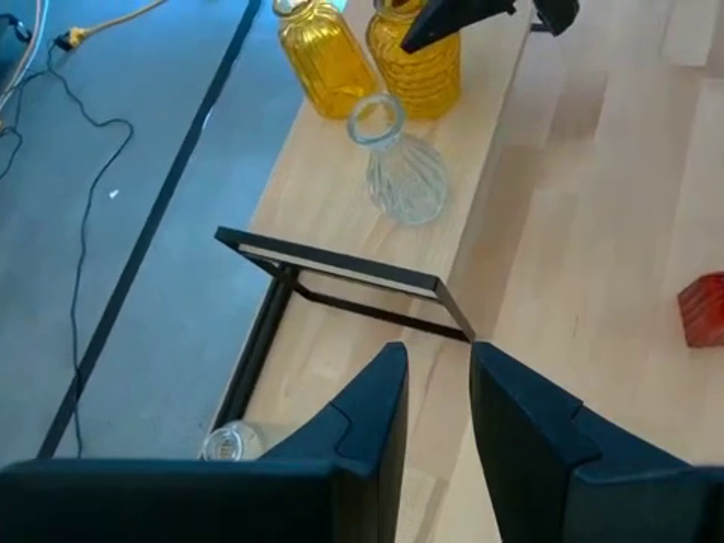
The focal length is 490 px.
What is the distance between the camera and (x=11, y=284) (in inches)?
81.58

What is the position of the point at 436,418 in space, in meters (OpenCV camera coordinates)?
(0.074, 0.145, 0.476)

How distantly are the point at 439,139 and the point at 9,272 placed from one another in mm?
2283

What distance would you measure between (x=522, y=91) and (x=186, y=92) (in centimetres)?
190.8

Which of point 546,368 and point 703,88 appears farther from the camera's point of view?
point 703,88

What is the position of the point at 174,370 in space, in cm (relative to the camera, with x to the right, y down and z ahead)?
(-61.2, 32.3, 162.5)

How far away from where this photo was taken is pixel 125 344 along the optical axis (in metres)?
1.738

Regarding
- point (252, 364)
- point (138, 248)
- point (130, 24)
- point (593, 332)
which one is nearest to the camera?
point (593, 332)

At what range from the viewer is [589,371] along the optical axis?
442 mm

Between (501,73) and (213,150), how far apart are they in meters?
1.709

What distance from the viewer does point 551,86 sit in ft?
1.836

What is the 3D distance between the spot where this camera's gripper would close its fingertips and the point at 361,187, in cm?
32.9

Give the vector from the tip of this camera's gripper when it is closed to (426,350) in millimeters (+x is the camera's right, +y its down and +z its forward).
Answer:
(50, 62, 395)

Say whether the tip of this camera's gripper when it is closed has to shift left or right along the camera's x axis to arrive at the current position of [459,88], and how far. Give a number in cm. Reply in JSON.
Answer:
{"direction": "right", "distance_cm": 6.7}

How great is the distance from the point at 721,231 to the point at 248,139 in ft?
5.627

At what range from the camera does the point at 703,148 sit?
47.3 centimetres

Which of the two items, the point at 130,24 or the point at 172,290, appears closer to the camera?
the point at 172,290

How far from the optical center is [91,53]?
8.204 feet

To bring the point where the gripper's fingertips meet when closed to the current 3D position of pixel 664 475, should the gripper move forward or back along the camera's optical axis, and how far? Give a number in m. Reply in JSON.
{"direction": "back", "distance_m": 0.068}

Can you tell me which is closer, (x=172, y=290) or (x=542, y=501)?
(x=542, y=501)

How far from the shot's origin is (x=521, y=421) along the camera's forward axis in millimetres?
72

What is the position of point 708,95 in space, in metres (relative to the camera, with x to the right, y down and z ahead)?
(0.364, -0.185, 0.490)

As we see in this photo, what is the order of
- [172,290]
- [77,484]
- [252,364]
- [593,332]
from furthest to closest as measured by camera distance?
[172,290] > [252,364] > [593,332] > [77,484]

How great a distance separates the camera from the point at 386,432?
6.5 centimetres

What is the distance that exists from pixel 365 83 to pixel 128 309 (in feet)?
5.370

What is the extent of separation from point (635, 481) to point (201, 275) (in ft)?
5.856

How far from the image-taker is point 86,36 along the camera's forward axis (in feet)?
8.429
